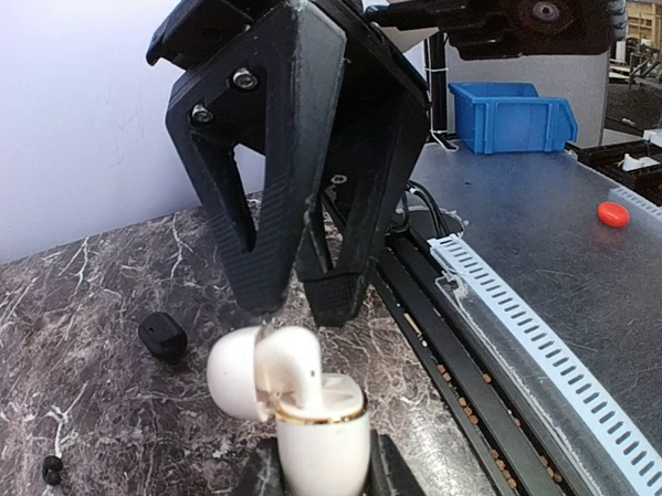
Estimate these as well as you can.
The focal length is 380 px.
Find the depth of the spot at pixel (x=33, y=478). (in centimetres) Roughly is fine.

21 centimetres.

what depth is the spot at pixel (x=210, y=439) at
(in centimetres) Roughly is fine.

26 centimetres.

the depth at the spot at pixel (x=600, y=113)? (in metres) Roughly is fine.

1.08 metres.

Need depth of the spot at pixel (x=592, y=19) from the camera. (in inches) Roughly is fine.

3 inches.

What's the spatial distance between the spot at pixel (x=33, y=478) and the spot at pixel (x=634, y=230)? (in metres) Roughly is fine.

0.74 metres.

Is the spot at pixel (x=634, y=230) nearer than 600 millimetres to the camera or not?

Yes.

